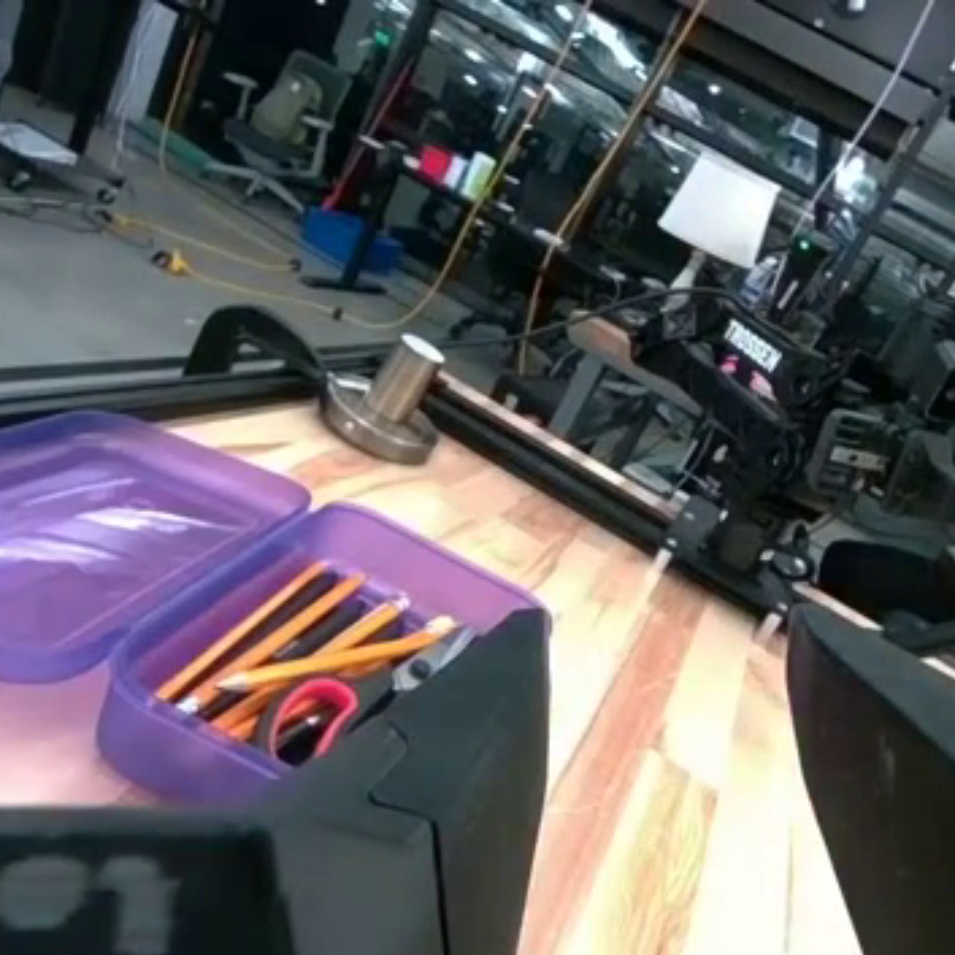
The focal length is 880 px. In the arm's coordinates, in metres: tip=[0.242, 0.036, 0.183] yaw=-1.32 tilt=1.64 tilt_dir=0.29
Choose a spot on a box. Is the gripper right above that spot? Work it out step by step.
Box: at (82, 545)
Spot straight below the gripper: below the picture
Gap right in the picture: about -0.178 m
Gap up in the picture: about 0.270 m
Picture right, in the arm's axes = (cos(yaw), sin(yaw)) = (cos(-1.32), sin(-1.32)) = (0.248, -0.969)
Picture up, in the arm's axes = (-sin(yaw), cos(yaw)) = (0.969, 0.248)
Move = gap right * picture right + gap up * picture up = -0.178 * (0.248, -0.969) + 0.270 * (0.969, 0.248) = (0.217, 0.239) m
New position = tip + move = (0.242, 0.036) + (0.217, 0.239) = (0.459, 0.275) m
Distance to move = sqrt(0.217^2 + 0.239^2) = 0.323 m
Lined up (within 0.02 m)? 0.323 >= 0.02, so no
